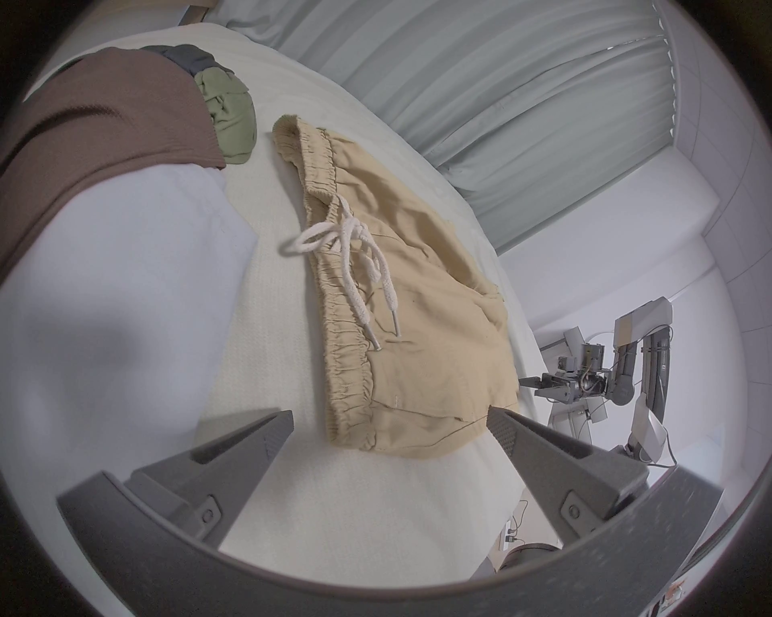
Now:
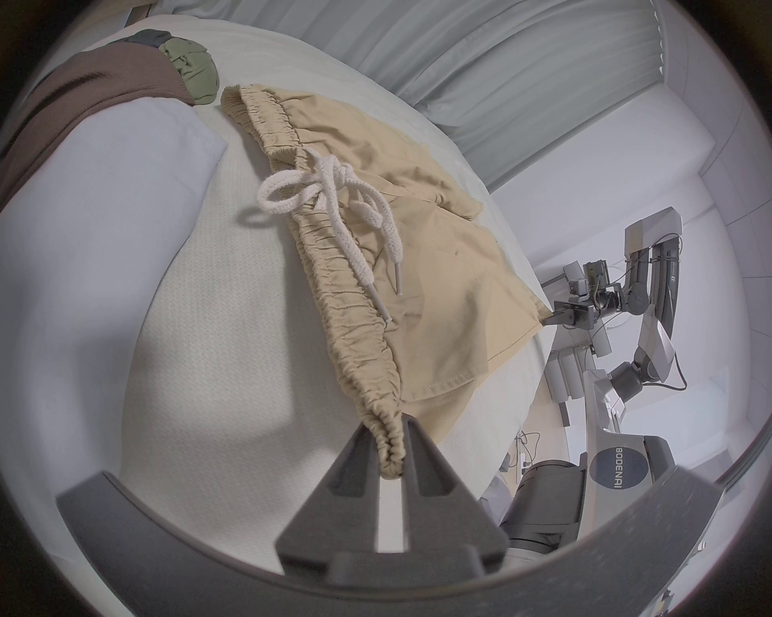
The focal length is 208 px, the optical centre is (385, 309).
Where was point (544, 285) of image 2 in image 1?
[544, 348]
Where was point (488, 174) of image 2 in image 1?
[499, 238]
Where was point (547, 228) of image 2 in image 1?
[551, 293]
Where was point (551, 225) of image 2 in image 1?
[556, 290]
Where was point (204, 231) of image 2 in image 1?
[230, 363]
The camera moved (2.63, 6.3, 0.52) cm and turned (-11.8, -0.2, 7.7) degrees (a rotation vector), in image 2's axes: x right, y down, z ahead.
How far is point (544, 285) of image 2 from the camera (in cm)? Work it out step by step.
Same point in image 1: (544, 348)
Lens distortion: too large to triangulate
Depth ≈ 196.7 cm
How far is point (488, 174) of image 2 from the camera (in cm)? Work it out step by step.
Same point in image 1: (499, 238)
Lens distortion: too large to triangulate
Depth ≈ 160.0 cm
